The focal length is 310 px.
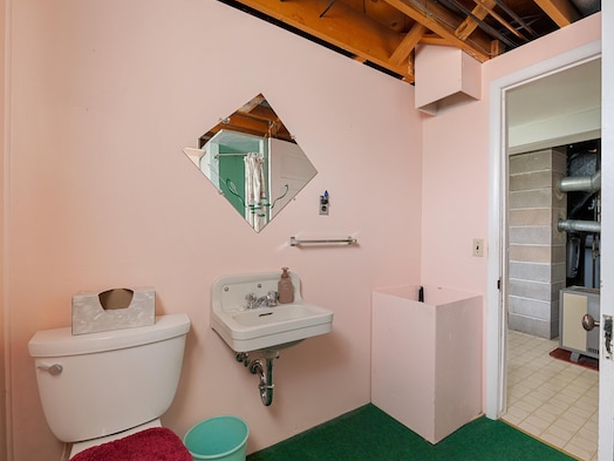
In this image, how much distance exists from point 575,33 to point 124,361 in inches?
101

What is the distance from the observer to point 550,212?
3277 mm

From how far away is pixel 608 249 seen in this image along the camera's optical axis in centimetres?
76

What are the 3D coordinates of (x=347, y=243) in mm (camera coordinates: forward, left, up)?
(1942, -259, -81)

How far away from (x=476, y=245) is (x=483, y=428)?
1.09 m

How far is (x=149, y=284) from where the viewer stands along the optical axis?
1.40 meters

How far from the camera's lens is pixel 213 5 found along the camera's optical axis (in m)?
1.55

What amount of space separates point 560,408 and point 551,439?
0.41 metres

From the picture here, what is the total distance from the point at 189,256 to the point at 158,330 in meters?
0.37

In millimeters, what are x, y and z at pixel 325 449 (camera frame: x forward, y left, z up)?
(1655, -103, -1162)

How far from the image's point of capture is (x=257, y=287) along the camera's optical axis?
65.0 inches

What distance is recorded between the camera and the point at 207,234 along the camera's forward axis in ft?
5.05

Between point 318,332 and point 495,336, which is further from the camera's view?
point 495,336

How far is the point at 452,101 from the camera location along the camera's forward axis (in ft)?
6.94

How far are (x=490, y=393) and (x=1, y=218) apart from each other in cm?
253

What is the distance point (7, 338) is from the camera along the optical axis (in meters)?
1.19

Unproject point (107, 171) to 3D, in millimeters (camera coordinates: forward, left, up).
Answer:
(1332, 787, 233)

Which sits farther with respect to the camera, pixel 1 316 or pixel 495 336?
pixel 495 336

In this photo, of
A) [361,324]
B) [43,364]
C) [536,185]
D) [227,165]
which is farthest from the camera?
[536,185]

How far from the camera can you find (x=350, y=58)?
6.52 ft

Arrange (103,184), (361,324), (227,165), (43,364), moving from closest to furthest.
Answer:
(43,364) < (103,184) < (227,165) < (361,324)

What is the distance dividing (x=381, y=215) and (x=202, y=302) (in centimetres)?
123

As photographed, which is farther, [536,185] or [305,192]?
[536,185]
